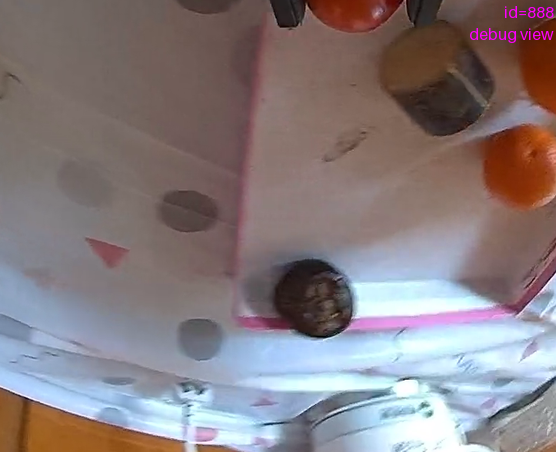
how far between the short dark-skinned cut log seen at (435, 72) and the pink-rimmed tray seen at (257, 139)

8.5 cm.

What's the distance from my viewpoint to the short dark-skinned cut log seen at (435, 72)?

14.3 cm.

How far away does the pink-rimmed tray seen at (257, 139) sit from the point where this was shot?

20.2 cm.

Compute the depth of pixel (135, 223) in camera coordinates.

24.6 cm.

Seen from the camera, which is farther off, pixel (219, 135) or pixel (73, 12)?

Pixel (219, 135).

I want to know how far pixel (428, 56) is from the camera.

14.7 cm.

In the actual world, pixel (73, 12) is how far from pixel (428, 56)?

13.5 cm.

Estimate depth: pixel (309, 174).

21.8 cm.

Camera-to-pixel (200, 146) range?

20.7 cm.

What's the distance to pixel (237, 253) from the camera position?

25.6 cm.

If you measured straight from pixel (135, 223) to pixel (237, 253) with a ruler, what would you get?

5.7 cm.

